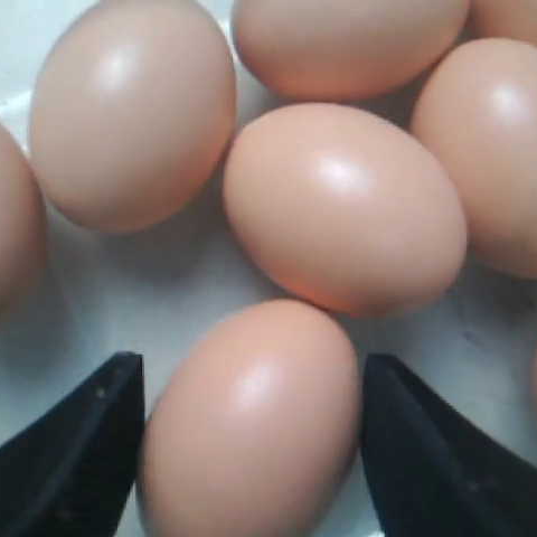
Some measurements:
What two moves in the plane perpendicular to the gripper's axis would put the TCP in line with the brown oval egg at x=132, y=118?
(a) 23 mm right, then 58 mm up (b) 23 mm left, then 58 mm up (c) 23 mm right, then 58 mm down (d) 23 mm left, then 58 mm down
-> b
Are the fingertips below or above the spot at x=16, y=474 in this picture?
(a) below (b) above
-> b
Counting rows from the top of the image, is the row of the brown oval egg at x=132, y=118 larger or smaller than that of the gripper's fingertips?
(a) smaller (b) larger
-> a
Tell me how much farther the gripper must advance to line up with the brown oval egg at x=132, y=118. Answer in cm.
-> 0.5 cm.
